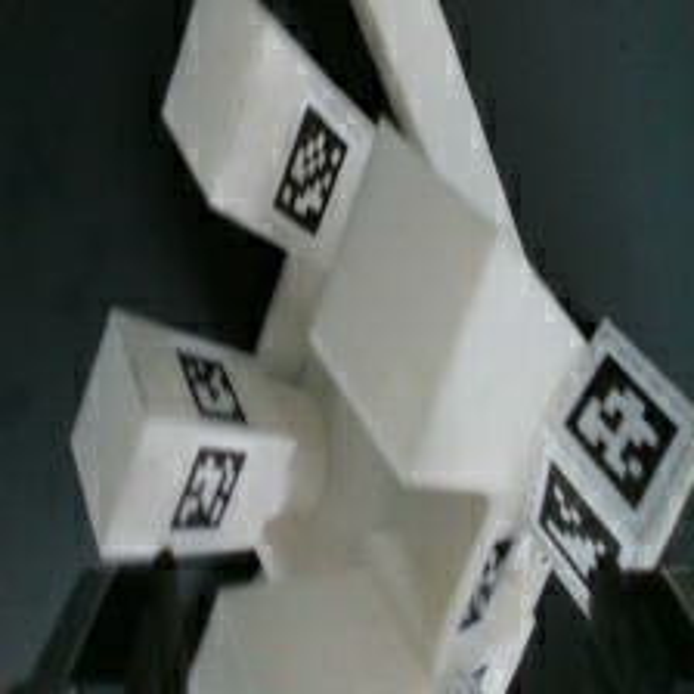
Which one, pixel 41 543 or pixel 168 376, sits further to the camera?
pixel 41 543

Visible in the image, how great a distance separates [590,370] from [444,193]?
6.6cm

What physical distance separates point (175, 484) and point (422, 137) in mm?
108

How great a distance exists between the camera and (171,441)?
137 millimetres

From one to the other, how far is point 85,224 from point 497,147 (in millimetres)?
172

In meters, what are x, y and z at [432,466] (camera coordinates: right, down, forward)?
(0.015, 0.013, 0.091)

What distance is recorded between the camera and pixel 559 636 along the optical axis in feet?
0.966

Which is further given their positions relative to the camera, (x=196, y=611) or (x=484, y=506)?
(x=196, y=611)

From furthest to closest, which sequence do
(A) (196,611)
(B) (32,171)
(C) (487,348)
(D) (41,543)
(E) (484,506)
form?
(A) (196,611) > (D) (41,543) > (B) (32,171) > (E) (484,506) > (C) (487,348)

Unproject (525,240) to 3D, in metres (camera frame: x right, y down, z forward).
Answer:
(0.082, -0.027, 0.232)

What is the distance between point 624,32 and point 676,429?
14.3 centimetres

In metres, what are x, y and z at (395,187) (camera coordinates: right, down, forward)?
(0.008, -0.017, 0.093)

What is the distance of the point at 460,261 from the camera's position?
8.4cm

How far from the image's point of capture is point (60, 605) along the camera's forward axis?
0.218 meters

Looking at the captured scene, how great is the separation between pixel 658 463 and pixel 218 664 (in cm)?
10.7

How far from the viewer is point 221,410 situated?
0.155 m

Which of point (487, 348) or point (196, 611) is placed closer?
point (487, 348)

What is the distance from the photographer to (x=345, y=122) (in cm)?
14.4

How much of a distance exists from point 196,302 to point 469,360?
0.477ft

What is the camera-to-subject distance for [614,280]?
9.83 inches

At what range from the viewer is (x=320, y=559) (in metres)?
0.192

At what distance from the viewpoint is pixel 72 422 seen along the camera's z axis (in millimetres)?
203

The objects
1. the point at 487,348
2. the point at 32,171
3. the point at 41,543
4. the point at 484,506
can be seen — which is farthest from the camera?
the point at 41,543
